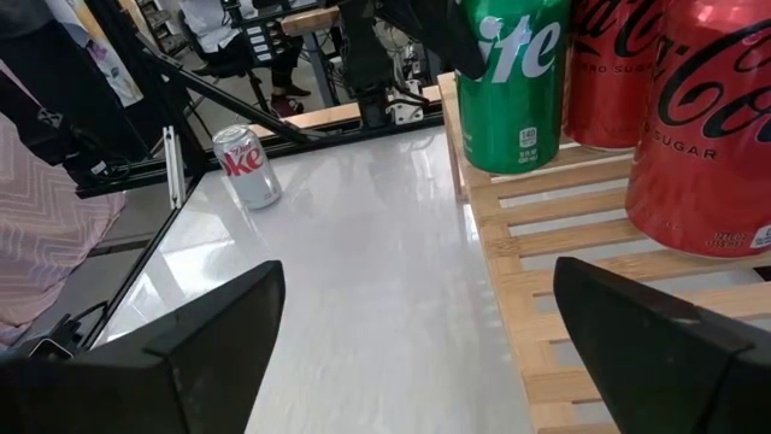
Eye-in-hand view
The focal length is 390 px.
Prompt: Suppose someone rolled the green can at column 510, row 101 directly at the red cola can at column 700, row 187. Would it head toward the right or left of the photo?
Response: Right

Prompt: Which direction, left or right, would the red cola can at column 700, row 187 travel in this view if relocated to the gripper's other side?
Response: Left

Prompt: Which side of the green can at column 510, row 101 would you tap to send it toward the middle of the picture, right or left?
Response: Right

